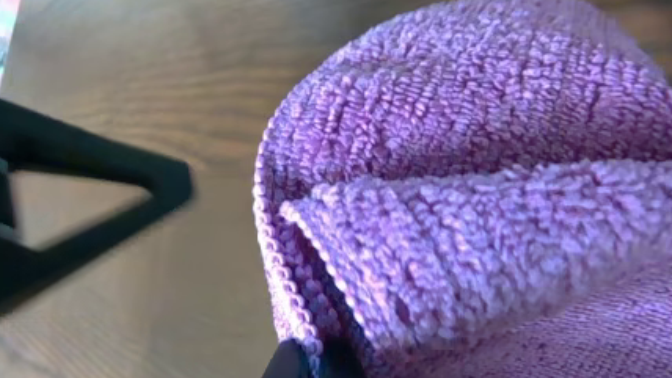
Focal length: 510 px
Question: How far off is the surface at column 476, row 283 from whoever took this picture, in cm?
Answer: 8.6

Question: Identify the one closer to the camera: the surface at column 226, row 199 or the surface at column 284, row 234.
Answer: surface at column 284, row 234

Question: What's the camera depth reading for the surface at column 526, row 87, in cm?
Answer: 11.7

Question: How far is the surface at column 230, row 353 from me, looking through this camera, in cm?
Answer: 28.4

Question: The surface at column 668, row 152 vs the surface at column 253, row 272: is the first one nearer the camera? Write 1 for yes and 0 for no.
Answer: 1

Question: What is the true 3D distance from the surface at column 668, row 152 to the surface at column 226, row 199, in cm?
Answer: 24.4

